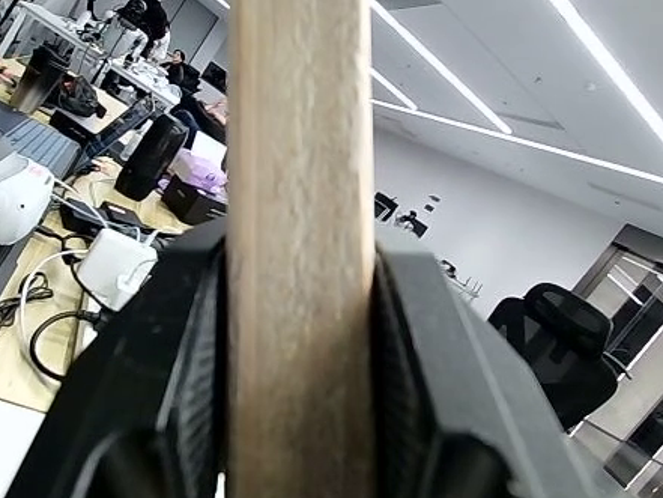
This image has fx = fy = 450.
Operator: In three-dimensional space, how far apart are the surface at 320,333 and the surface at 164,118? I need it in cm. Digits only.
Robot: 110
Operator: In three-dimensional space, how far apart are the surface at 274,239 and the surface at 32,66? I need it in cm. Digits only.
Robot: 136
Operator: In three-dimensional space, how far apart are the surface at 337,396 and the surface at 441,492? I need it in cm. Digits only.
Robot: 2
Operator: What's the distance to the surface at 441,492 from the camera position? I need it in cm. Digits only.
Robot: 6
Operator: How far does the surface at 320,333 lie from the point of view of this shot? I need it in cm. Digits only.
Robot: 7
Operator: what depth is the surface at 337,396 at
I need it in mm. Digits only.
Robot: 71
